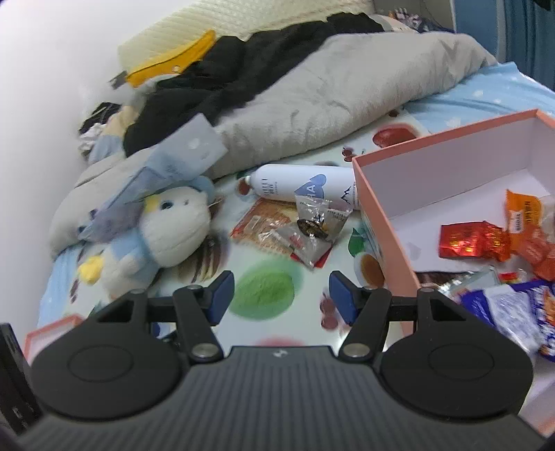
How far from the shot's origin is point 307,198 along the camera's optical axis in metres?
0.344

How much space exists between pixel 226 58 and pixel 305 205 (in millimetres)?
581

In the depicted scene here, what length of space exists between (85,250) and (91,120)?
1401mm

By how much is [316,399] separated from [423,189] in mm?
320

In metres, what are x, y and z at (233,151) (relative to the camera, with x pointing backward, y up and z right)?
(-0.478, 0.122, -0.091)

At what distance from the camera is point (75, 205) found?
1.863 ft

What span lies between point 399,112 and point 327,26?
43.9cm

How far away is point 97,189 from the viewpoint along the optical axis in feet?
1.836

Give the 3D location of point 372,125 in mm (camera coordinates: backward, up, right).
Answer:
(-489, 185, 188)

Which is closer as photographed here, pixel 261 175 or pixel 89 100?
pixel 261 175

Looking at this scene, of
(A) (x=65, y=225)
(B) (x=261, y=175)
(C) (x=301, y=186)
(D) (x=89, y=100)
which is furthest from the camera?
(D) (x=89, y=100)

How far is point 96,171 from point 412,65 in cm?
101.2

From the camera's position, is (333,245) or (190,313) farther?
(333,245)

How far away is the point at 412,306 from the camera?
0.262 feet

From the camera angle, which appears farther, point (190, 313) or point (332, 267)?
point (332, 267)

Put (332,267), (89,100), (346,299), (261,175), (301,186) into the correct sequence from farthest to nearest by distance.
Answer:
1. (89,100)
2. (261,175)
3. (301,186)
4. (332,267)
5. (346,299)

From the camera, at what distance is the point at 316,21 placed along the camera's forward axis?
67.0 centimetres

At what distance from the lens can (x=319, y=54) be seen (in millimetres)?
606

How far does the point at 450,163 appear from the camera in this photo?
0.272 metres

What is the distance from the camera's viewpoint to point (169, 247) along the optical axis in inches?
13.83

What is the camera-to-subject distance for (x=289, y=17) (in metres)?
1.348

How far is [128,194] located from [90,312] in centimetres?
28.7

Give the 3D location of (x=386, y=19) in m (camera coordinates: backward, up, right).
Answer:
(-1.100, 1.156, 0.621)
